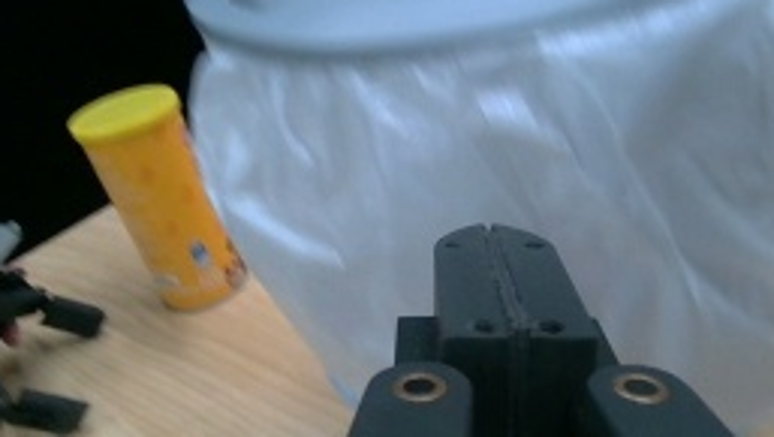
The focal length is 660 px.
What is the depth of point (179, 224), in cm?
45.3
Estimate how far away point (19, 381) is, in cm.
46.5
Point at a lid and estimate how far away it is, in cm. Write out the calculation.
Location: (131, 110)
Edges: (70, 131), (175, 96)
Span in the image = √((175 - 70)² + (131 - 96)²) = 111 px
Actual span ≈ 7.0 cm
Distance from the camera = focal length × actual span / span in the image = 660 × 7.0 / 111 = 41.6 cm
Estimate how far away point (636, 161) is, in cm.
14.6
